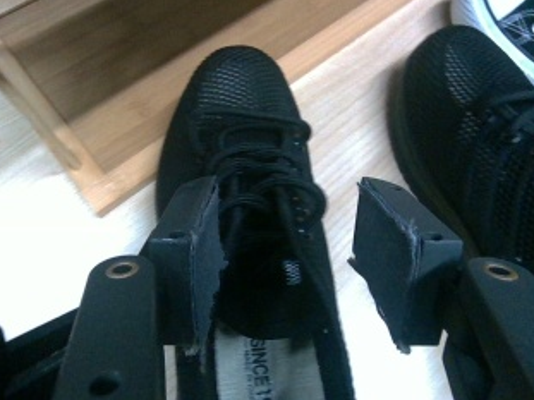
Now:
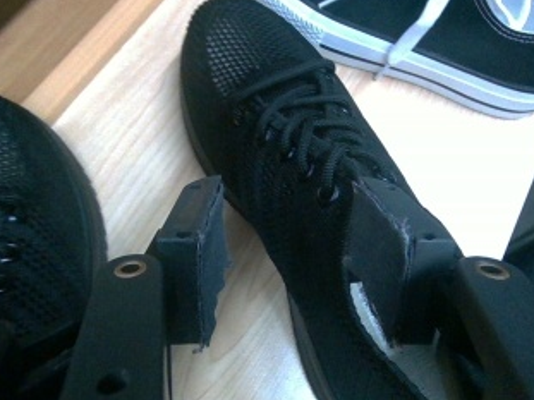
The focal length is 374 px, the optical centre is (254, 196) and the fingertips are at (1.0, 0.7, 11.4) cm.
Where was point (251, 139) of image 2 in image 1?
[494, 139]
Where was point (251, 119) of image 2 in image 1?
[498, 122]
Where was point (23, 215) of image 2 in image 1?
[302, 142]
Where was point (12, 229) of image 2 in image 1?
[295, 151]
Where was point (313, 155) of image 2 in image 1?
out of view
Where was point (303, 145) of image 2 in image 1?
out of view
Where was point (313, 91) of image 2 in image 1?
out of view
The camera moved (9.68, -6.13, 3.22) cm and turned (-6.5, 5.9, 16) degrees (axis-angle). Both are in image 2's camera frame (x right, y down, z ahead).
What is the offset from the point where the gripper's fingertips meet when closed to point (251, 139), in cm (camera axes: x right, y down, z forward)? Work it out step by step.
Match in image 1: (494, 139)
Lens distortion: small
Corrected for the turn = (494, 139) rotated by (6.5, -5.9, -16) degrees = (420, 42)
Parallax in x = 420 - 251 = 169 px
Pixels from centre = 420 - 254 = 166 px
Depth = (focal length * move right - pixels from centre * move ahead) / parallax = (374 * 9.68 - 166 * 3.22) / 169 = (3620.32 - 534.52) / 169 = 3085.8 / 169 = 18.3 cm
Right of the camera = (x - centre x) * depth / focal length = (251 - 254) * 18.3 / 374 = -0.1 cm
Down from the camera = (y - centre y) * depth / focal length = (139 - 196) * 18.3 / 374 = -2.8 cm
Offset = (right, down, depth) - fingertips = (-0.1, -2.8, 18.3) - (1.0, 0.7, 11.4) = (-1.1, -3.5, 6.9) cm
Between the fingers? no
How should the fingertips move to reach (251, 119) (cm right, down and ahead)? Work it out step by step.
Match in image 1: (498, 122)
Lens distortion: small
Corrected for the turn = (498, 122) rotated by (6.5, -5.9, -16) degrees = (420, 24)
Parallax in x = 420 - 251 = 169 px
Pixels from centre = 420 - 254 = 166 px
Depth = (focal length * move right - pixels from centre * move ahead) / parallax = (374 * 9.68 - 166 * 3.22) / 169 = (3620.32 - 534.52) / 169 = 3085.8 / 169 = 18.3 cm
Right of the camera = (x - centre x) * depth / focal length = (251 - 254) * 18.3 / 374 = -0.1 cm
Down from the camera = (y - centre y) * depth / focal length = (119 - 196) * 18.3 / 374 = -3.8 cm
Offset = (right, down, depth) - fingertips = (-0.1, -3.8, 18.3) - (1.0, 0.7, 11.4) = (-1.1, -4.5, 6.9) cm
Between the fingers? no
